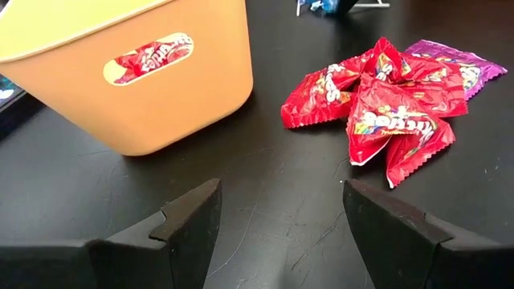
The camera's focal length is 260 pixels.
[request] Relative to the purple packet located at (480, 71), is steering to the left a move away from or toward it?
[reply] away from
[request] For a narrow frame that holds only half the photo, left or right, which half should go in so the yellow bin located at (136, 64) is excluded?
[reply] right
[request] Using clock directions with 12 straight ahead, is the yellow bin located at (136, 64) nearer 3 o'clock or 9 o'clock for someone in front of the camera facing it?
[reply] 3 o'clock
